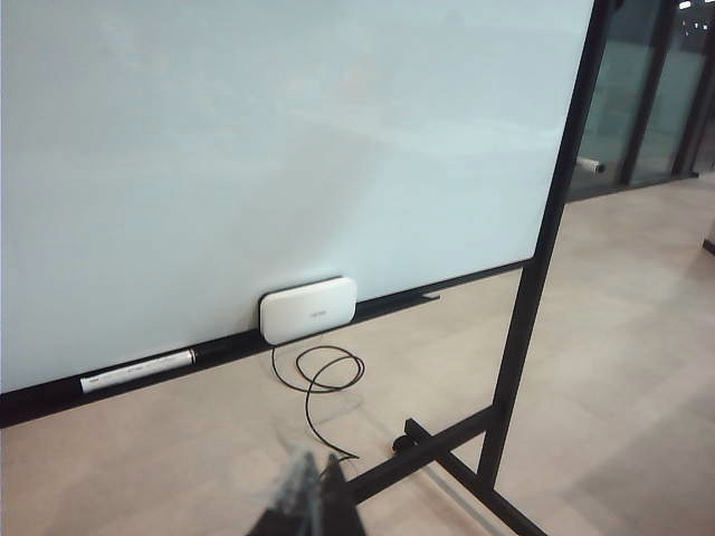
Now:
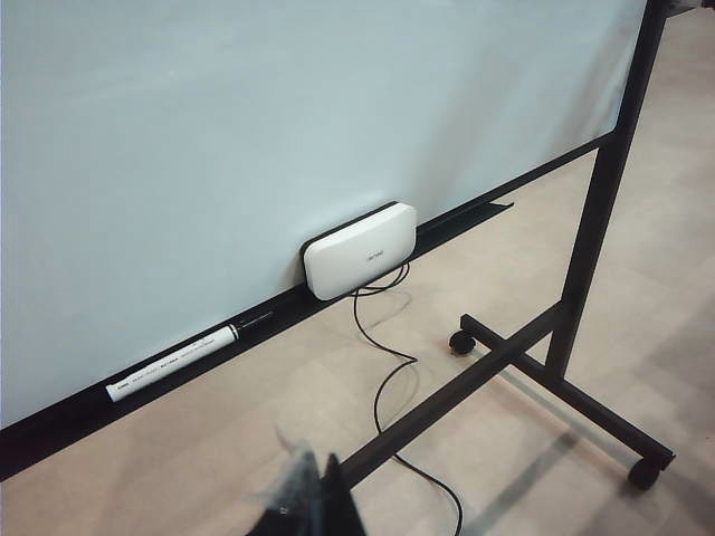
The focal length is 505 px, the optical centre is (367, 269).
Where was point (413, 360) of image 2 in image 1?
[356, 457]
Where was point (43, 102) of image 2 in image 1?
[98, 153]
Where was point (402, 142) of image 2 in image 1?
[352, 231]
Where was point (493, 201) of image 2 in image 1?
[423, 294]
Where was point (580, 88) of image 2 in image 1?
[500, 219]
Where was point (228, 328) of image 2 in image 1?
[188, 352]
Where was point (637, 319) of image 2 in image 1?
[570, 446]
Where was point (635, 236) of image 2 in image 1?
[576, 371]
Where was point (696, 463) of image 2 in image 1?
out of view
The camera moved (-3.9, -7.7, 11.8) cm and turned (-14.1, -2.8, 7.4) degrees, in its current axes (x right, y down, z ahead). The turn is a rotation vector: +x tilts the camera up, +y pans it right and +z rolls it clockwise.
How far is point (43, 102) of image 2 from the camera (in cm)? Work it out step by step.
In image 1: (98, 153)
Lens distortion: small
With the camera's turn undone = (98, 153) rotated by (14.1, 2.8, -7.4) degrees = (87, 55)
Shift in y = 55 − 102 = -47 px
Pixels from centre = 55 − 269 = -214 px
Depth = (focal length × move down − pixels from centre × move ahead) ÷ shift = (505 × (-7.7) − (-214) × 11.8) ÷ (-47) = (-3888.5 − (-2525.2)) ÷ (-47) = -1363.3 ÷ (-47) = 29.0 cm
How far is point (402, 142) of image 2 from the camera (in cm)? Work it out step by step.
In image 1: (352, 231)
Lens distortion: small
With the camera's turn undone = (352, 231) rotated by (14.1, 2.8, -7.4) degrees = (363, 102)
Shift in y = 102 − 142 = -40 px
Pixels from centre = 102 − 269 = -167 px
Depth = (focal length × move down − pixels from centre × move ahead) ÷ shift = (505 × (-7.7) − (-167) × 11.8) ÷ (-40) = (-3888.5 − (-1970.6)) ÷ (-40) = -1917.9 ÷ (-40) = 47.9 cm
